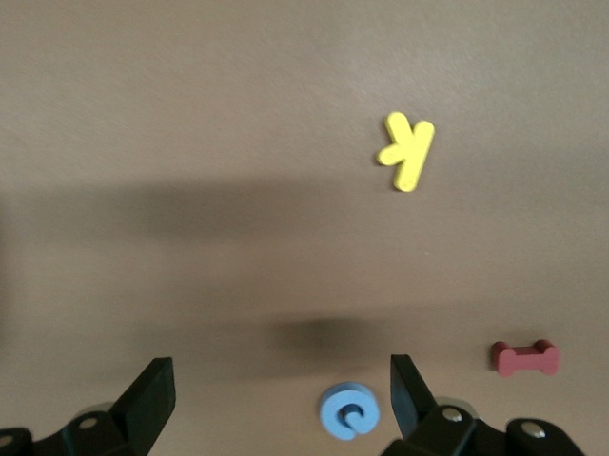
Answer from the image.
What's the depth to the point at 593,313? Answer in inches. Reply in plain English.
That's 7.8 in.
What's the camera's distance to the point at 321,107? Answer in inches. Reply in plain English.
The point at 321,107 sits about 6.9 in away.
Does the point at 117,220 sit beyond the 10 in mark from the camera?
no
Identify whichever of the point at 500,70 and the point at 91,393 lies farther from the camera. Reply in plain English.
The point at 91,393 is farther.
